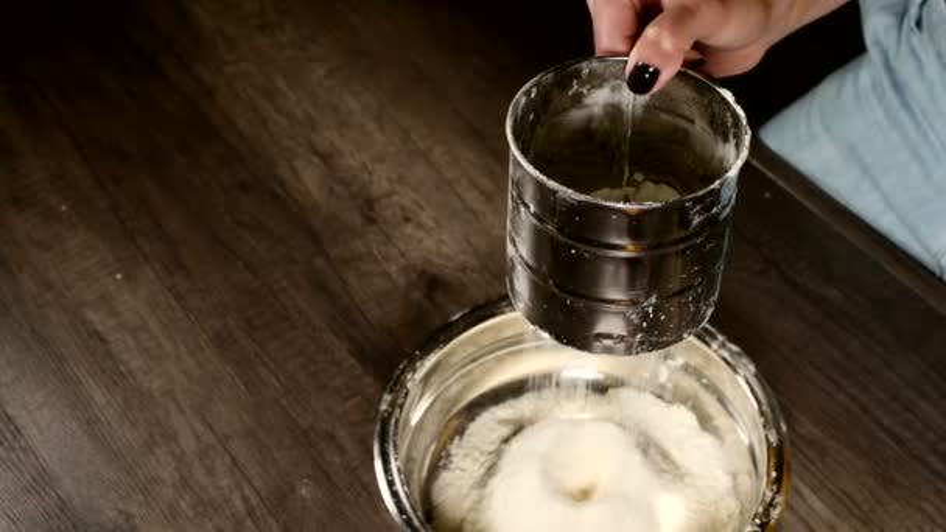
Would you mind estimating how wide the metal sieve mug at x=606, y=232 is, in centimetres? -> My estimate is 9.1 cm.
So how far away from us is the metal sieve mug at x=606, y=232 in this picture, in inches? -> It's roughly 24.5 in from the lens.
